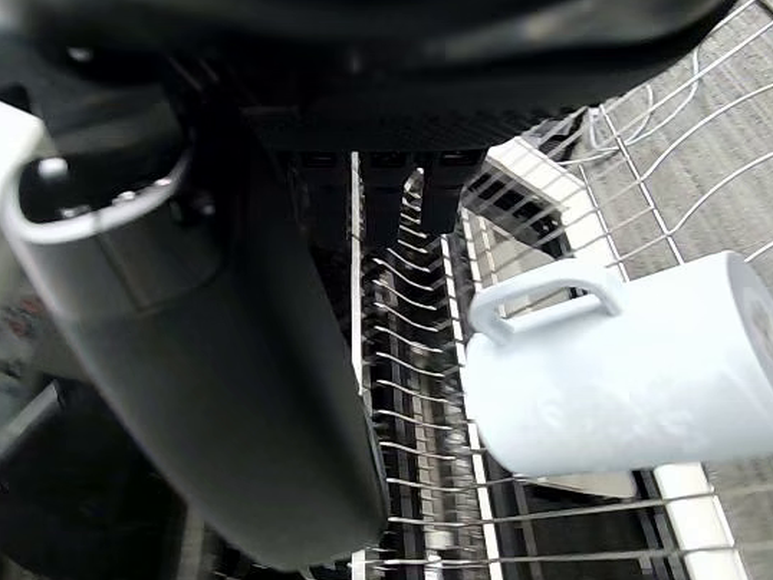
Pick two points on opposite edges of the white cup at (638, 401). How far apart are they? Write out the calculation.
Real span: about 7.5 cm
Opposite edges: (630, 280), (643, 468)
Span in pixels = sqrt((643 - 630)^2 + (468 - 280)^2) = 188 px
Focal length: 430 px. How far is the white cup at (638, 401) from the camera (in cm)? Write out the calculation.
Depth = focal length * real span / span in pixels = 430 * 7.5 / 188 = 17.2 cm
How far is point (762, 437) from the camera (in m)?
0.149
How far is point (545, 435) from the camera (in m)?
0.188
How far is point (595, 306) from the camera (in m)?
0.182
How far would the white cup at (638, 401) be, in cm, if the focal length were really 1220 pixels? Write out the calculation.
Depth = focal length * real span / span in pixels = 1220 * 7.5 / 188 = 48.7 cm
